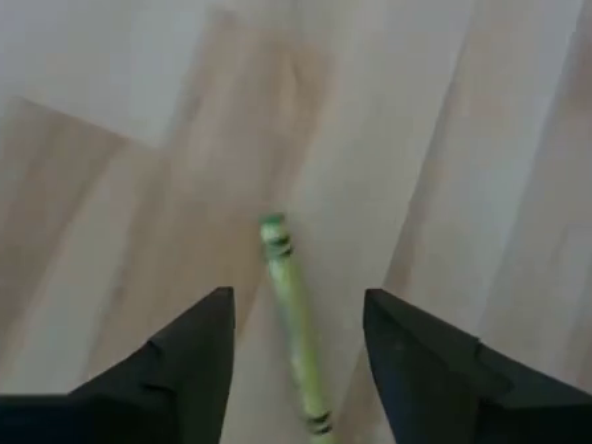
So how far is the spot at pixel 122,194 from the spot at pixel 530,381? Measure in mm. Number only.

106

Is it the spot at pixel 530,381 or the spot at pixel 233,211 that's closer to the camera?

spot at pixel 530,381

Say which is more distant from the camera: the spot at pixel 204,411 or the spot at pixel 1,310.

spot at pixel 1,310

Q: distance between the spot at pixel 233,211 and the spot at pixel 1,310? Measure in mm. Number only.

71

